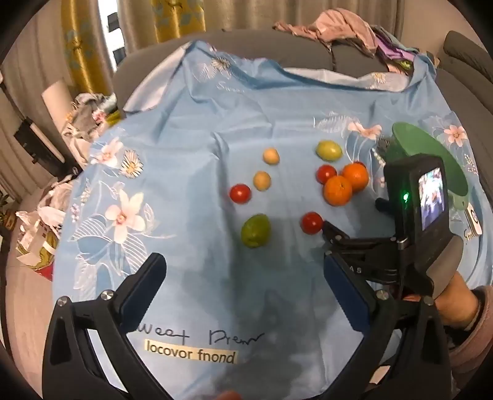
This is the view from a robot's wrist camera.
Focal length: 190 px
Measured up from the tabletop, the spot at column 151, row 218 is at 0.0cm.
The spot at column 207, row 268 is 0.0cm above the tabletop.
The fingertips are 8.2cm off the tabletop.
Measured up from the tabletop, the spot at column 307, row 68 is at 8.0cm.
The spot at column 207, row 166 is 2.5cm above the tabletop.
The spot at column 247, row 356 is 1.6cm above the tabletop.
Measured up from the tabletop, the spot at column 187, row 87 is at 5.3cm.
